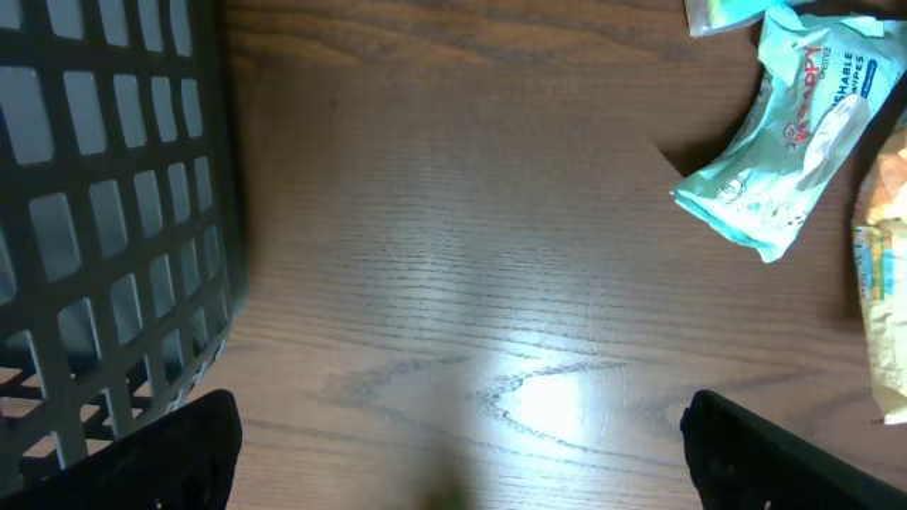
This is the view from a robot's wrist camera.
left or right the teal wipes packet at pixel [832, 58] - right
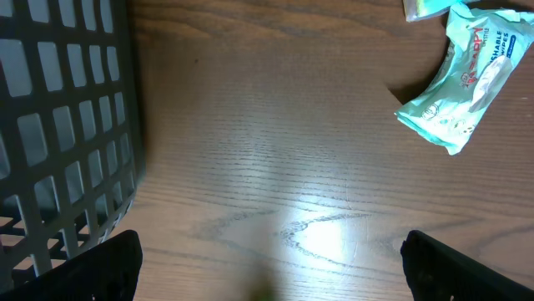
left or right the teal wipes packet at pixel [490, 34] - right
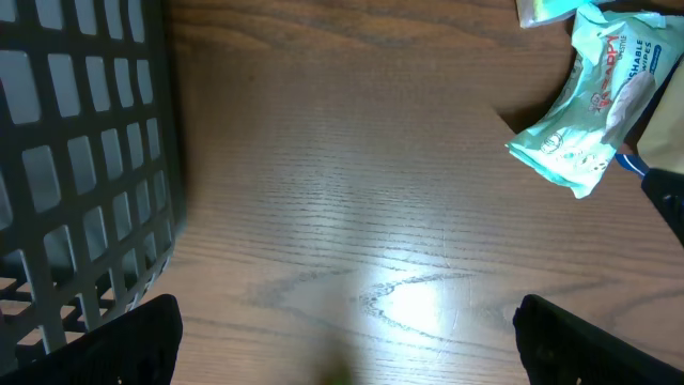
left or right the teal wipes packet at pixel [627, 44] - right
